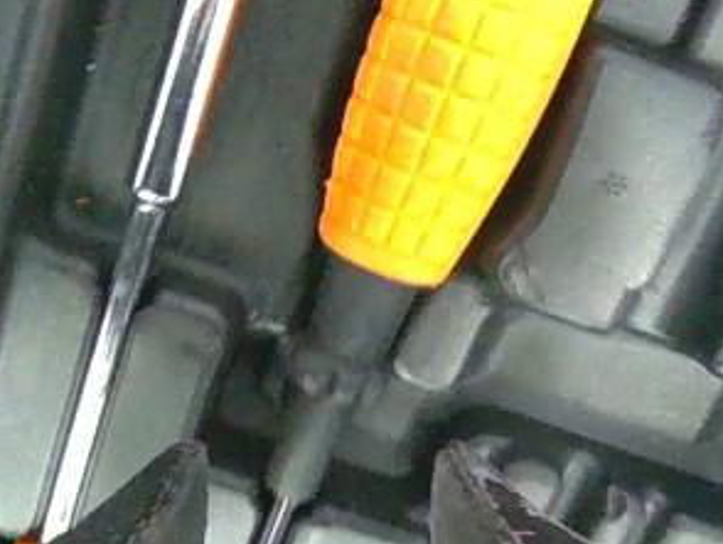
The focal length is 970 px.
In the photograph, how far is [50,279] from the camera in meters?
0.140

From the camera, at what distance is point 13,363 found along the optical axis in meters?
0.143

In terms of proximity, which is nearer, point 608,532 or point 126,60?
point 126,60

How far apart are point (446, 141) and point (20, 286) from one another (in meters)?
0.065

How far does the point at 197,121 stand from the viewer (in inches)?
5.48

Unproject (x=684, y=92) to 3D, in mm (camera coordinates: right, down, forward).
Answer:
(44, -24, 135)

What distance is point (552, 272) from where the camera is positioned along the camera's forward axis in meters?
0.144

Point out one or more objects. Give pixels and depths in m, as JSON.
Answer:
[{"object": "fat orange-handled screwdriver", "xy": [473, 40], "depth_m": 0.128}]

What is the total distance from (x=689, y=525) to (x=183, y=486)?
82mm

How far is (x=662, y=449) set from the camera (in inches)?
6.07

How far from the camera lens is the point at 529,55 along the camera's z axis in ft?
0.426

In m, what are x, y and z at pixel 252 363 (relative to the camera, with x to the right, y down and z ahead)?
(-0.017, 0.014, 0.151)

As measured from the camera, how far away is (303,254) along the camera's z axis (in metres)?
0.148

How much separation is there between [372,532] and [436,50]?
0.076 m

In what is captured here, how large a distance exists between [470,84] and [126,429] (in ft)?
0.242

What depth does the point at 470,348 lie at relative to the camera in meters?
0.155

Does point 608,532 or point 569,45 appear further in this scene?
point 608,532
